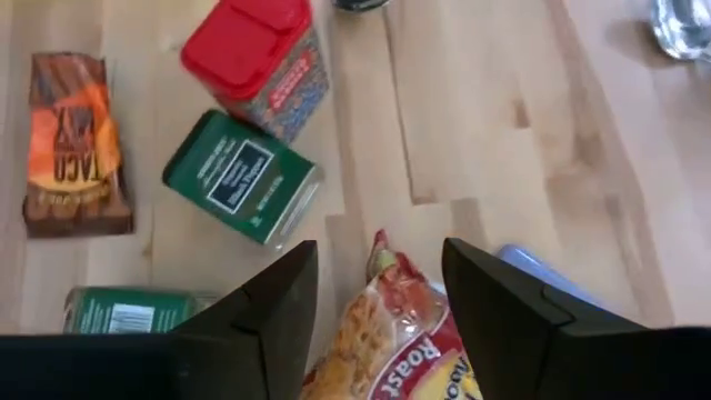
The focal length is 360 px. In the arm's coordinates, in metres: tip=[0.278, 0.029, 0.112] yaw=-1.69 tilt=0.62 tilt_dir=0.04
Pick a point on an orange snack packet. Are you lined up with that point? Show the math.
Orange snack packet: at (382, 332)
Going straight down, the gripper lands at: (392, 273)
Offset right in the image ~ -0.006 m
Offset up in the image ~ -0.029 m
Image right, in the arm's axes = (cos(yaw), sin(yaw)) = (cos(-1.69), sin(-1.69)) = (-0.119, -0.993)
Image up, in the arm's axes = (-sin(yaw), cos(yaw)) = (0.993, -0.119)
Move = offset right * image right + offset up * image up = -0.006 * (-0.119, -0.993) + (-0.029) * (0.993, -0.119) = (-0.028, 0.009) m
New position = tip + move = (0.278, 0.029) + (-0.028, 0.009) = (0.250, 0.038) m
Distance to move = sqrt((-0.028)**2 + 0.009**2) = 0.029 m
Lined up (within 0.02 m)? 0.029 >= 0.02, so no
